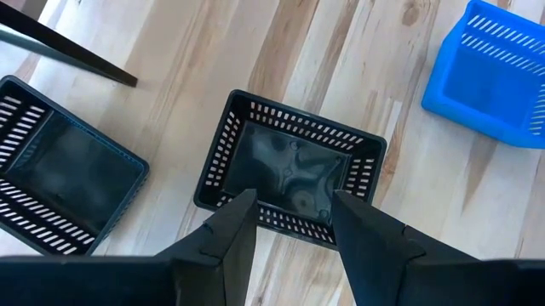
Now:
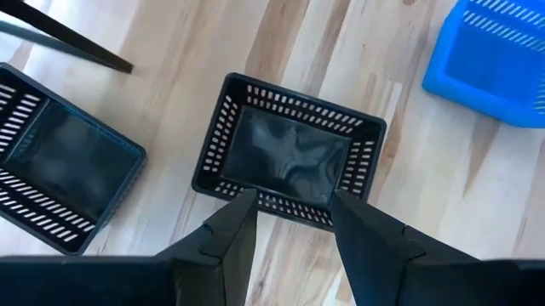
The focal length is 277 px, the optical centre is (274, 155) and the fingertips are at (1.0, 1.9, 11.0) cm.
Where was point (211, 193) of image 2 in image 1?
[213, 208]
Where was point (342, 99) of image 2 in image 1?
[343, 115]
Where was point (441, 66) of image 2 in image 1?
[440, 87]
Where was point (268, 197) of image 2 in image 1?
[269, 212]
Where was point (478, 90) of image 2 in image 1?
[475, 111]
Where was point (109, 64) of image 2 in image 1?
[113, 77]
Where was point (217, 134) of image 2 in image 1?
[220, 149]
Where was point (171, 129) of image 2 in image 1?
[174, 142]
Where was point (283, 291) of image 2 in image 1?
[283, 305]
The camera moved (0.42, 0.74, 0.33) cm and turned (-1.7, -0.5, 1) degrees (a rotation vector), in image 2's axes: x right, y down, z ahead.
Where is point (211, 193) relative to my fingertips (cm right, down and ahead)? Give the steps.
In image 1: (213, 208)
Lens distortion: small
Corrected for the turn = (213, 208) rotated by (1.7, 0.5, -1) degrees = (217, 200)
Shift in y = 200 - 193 = 7 px, too small to triangulate
Depth ≈ 25.0 cm
Right of the camera = (x - centre x) * depth / focal length = (211 - 274) * 25.0 / 277 = -5.7 cm
Down from the camera = (y - centre y) * depth / focal length = (193 - 155) * 25.0 / 277 = 3.4 cm
From the fingertips = (right, down, depth) - fingertips = (-5.7, 3.4, 25.0) - (1.0, 1.9, 11.0) = (-6.7, 1.5, 14.0) cm
Is that point where the fingertips would close? no
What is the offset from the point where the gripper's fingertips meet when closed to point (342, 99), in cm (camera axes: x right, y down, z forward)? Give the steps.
In image 1: (343, 115)
Lens distortion: small
Corrected for the turn = (343, 115) rotated by (1.7, 0.5, -1) degrees = (345, 105)
Shift in y = 105 - 99 = 6 px, too small to triangulate
Depth ≈ 31.6 cm
Right of the camera = (x - centre x) * depth / focal length = (342 - 274) * 31.6 / 277 = 7.8 cm
Down from the camera = (y - centre y) * depth / focal length = (99 - 155) * 31.6 / 277 = -6.4 cm
From the fingertips = (right, down, depth) - fingertips = (7.8, -6.4, 31.6) - (1.0, 1.9, 11.0) = (6.8, -8.3, 20.6) cm
Is that point where the fingertips would close? no
